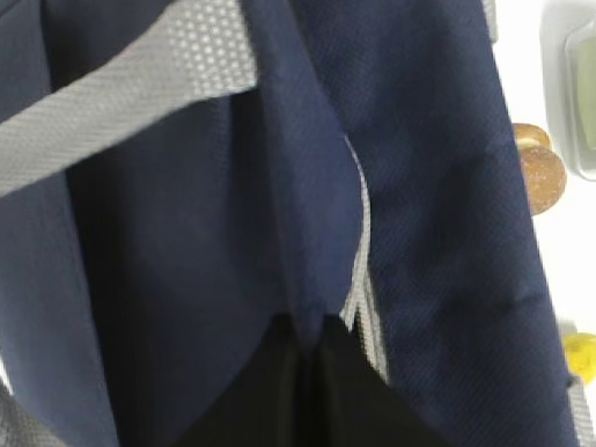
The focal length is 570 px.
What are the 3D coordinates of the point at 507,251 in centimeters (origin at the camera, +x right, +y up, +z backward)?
(4.8, -0.6, -13.0)

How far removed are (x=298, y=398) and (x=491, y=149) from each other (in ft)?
0.24

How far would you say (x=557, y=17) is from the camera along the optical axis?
1.428 feet

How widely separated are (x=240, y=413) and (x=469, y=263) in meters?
0.07

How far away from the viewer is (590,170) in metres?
0.43

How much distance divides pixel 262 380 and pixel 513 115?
36.9 centimetres

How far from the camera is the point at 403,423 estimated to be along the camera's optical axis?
79 mm

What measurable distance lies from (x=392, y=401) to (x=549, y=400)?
6.0 cm

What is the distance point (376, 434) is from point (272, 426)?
14 millimetres

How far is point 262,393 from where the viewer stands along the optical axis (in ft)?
0.28

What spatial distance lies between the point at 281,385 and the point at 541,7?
0.43m

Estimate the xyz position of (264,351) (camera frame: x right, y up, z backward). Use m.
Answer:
(-0.006, -0.023, -0.101)

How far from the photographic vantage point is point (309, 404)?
9.9 cm

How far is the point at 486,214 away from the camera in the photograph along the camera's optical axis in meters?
0.13

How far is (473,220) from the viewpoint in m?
0.13

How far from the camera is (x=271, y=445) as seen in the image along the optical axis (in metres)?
0.07

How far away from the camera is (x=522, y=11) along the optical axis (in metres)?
0.42

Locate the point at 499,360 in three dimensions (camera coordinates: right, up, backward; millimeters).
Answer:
(46, -32, -132)
